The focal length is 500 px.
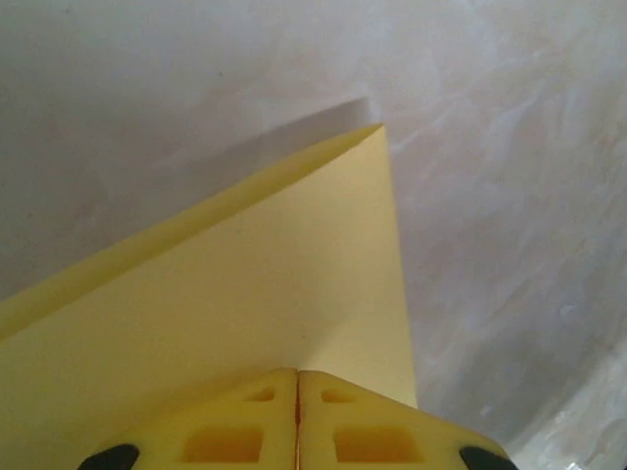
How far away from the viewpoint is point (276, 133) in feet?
0.289

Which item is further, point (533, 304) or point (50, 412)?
point (533, 304)

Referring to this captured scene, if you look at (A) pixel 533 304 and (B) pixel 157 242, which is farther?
(A) pixel 533 304

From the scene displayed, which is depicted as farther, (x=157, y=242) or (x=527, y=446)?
(x=527, y=446)

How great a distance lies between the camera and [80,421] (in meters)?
0.074

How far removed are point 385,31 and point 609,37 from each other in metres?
0.097

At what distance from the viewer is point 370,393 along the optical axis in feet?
0.269

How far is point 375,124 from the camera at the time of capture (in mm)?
102

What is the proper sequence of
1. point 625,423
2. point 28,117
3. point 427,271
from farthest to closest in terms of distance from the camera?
point 625,423, point 427,271, point 28,117

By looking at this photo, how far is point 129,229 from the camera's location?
0.077 m

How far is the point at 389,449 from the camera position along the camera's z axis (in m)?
0.074

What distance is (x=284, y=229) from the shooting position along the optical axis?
89 millimetres

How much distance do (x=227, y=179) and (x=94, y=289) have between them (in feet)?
0.092

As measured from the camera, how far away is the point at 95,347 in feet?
0.238

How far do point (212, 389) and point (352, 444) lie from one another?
2.7 centimetres

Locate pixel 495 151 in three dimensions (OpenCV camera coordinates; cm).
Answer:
(4.9, -2.2, 13.3)

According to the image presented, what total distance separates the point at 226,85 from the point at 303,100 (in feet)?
0.052

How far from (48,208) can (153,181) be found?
0.051 feet

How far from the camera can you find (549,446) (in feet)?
0.814

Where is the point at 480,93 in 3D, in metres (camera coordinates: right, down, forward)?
(0.041, -0.035, 0.121)

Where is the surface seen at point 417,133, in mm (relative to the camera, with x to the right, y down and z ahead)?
(23, -23, 111)

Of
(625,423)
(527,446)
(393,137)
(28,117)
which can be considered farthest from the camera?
(625,423)

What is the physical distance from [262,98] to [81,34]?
3.0cm
